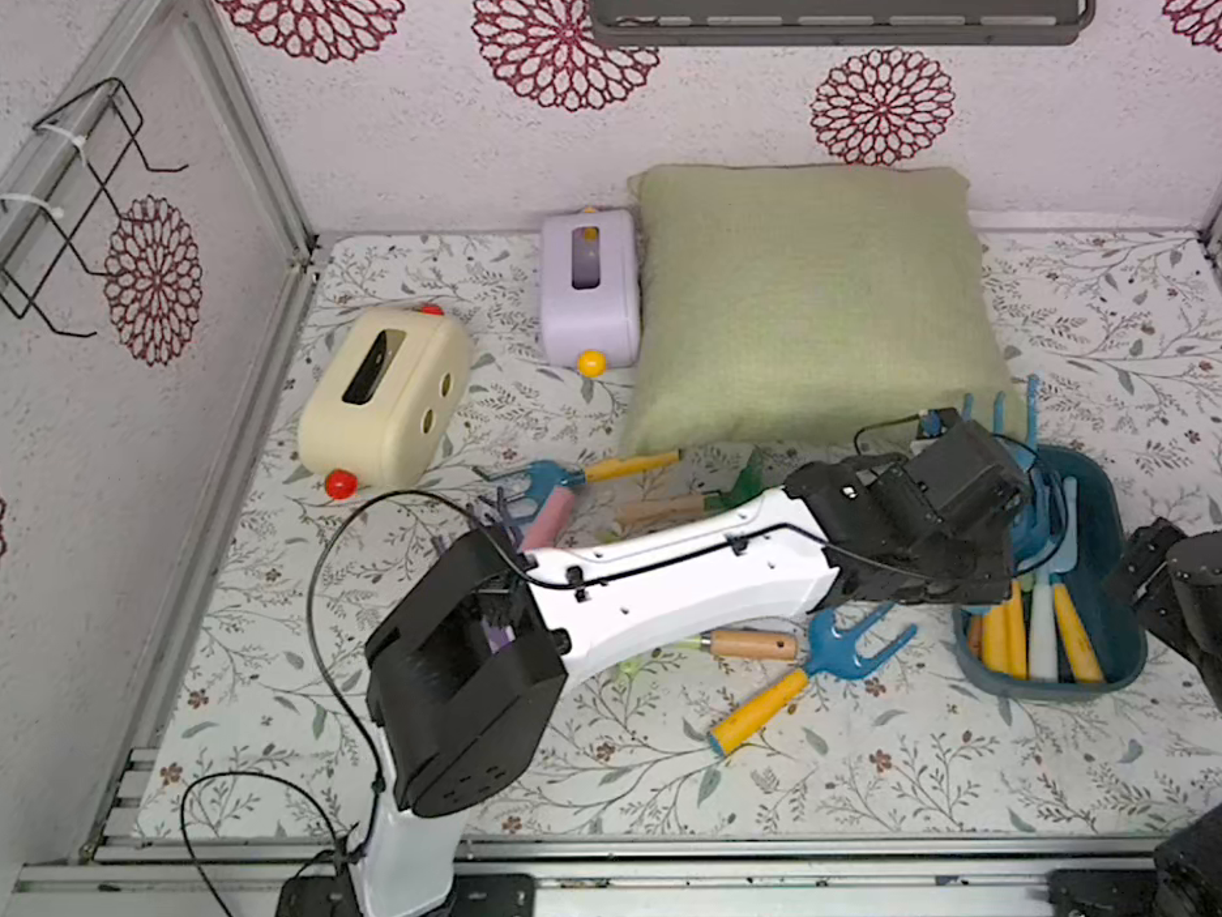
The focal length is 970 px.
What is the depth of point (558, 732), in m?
0.86
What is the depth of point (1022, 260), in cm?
122.5
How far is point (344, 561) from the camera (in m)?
0.96
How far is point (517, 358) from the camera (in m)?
1.12
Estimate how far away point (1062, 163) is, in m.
1.22
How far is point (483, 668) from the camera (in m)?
0.46
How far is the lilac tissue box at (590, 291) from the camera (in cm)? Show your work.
Edges: (541, 291), (639, 291)
True span ≈ 10.8 cm
Span in the image = 639 - 541 = 98 px
Distance from the camera = focal length * true span / span in the image = 970 * 10.8 / 98 = 106.9 cm
